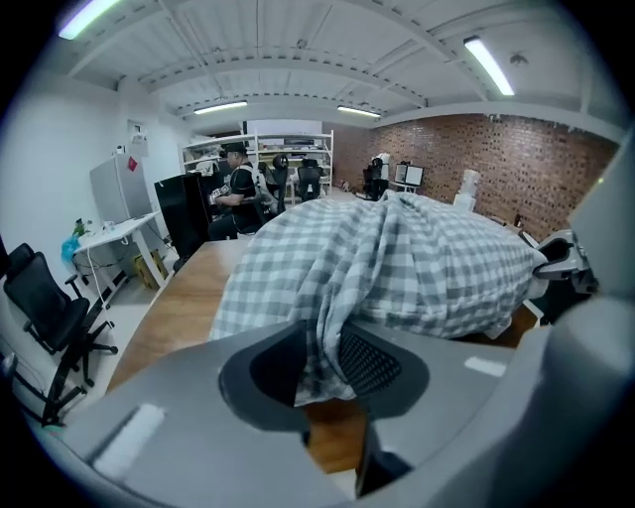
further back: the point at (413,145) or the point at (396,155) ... the point at (396,155)
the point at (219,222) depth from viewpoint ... 1.2 meters
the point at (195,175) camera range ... 1.2 meters
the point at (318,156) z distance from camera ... 3.5 meters
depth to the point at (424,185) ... 2.7 meters
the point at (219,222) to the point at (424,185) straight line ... 3.7 meters
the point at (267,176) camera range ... 1.4 meters
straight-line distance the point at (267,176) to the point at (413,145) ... 3.4 meters
